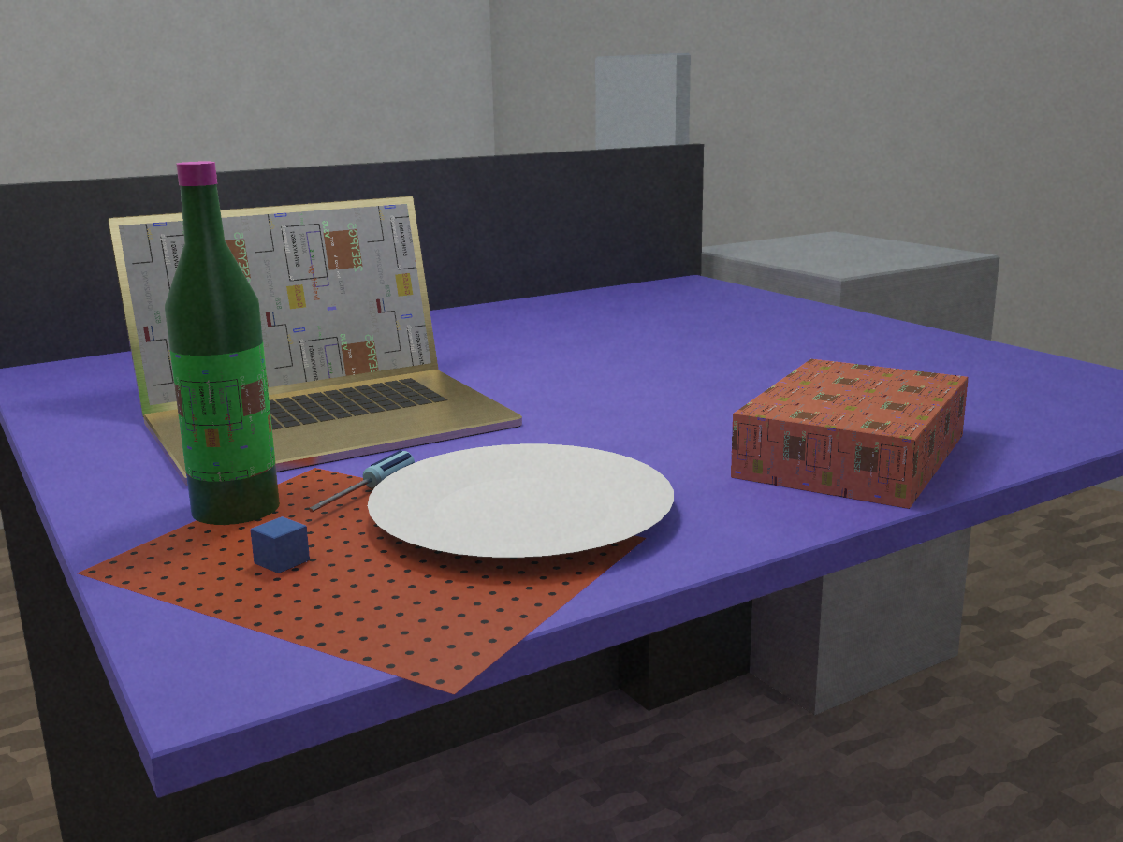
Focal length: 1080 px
How far does the bottle at (218, 367) lie from the point of view of this shot in centimetres? Just the number.
89
Depth to the spot at pixel (784, 369), please. Measure in centimetres. Just the number.
139
Which is at less depth: the screwdriver at (373, 474) or the spot at pixel (490, 420)?
screwdriver at (373, 474)
